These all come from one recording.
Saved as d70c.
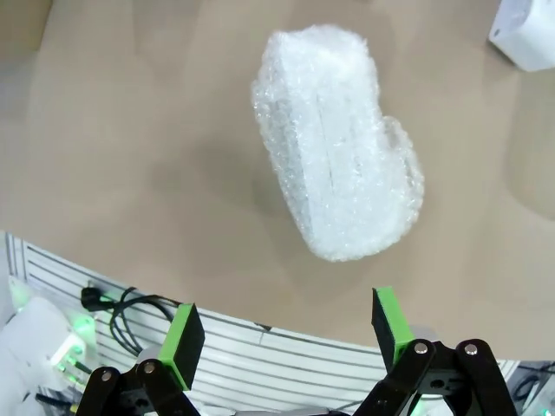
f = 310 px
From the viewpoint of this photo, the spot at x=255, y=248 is 27.7 cm away.
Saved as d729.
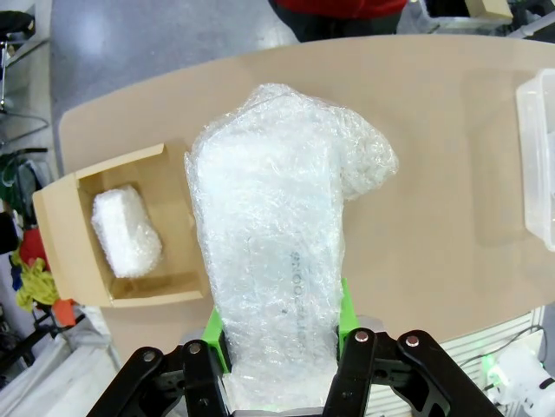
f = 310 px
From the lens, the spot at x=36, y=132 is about 142.7 cm away.
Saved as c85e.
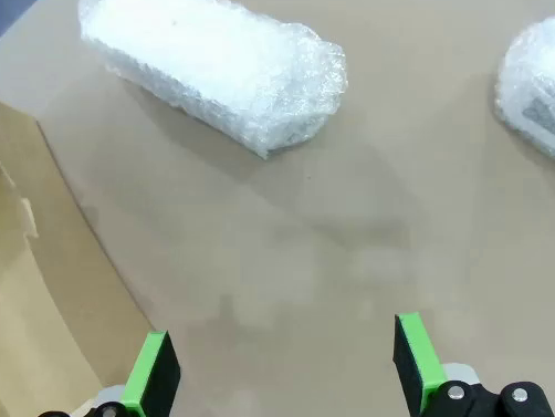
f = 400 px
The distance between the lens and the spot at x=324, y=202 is 25.0 cm.
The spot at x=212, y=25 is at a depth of 19.1 cm.
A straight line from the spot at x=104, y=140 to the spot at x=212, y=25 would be 13.9 cm long.
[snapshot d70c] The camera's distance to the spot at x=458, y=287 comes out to 27.7 cm.
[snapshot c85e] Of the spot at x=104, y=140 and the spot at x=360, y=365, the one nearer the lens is the spot at x=360, y=365.
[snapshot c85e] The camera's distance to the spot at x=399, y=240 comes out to 24.0 cm.
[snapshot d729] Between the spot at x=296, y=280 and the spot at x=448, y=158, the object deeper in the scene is the spot at x=448, y=158.
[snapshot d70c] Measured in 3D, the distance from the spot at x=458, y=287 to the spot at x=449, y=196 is 9.7 cm.
